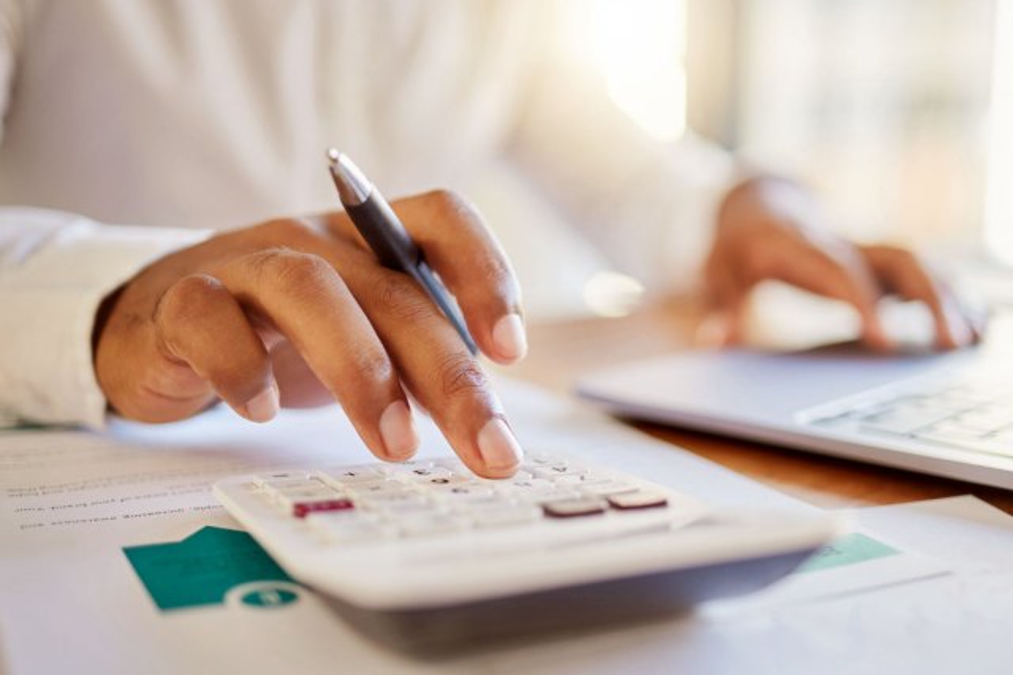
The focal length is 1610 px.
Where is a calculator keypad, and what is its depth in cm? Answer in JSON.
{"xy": [448, 496], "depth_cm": 44.5}
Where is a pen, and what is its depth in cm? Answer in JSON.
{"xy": [390, 236], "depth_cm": 55.6}
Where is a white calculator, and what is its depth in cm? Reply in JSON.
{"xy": [508, 539], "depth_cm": 40.8}
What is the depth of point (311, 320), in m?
0.508
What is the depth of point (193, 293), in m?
0.530
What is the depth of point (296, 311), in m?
0.512
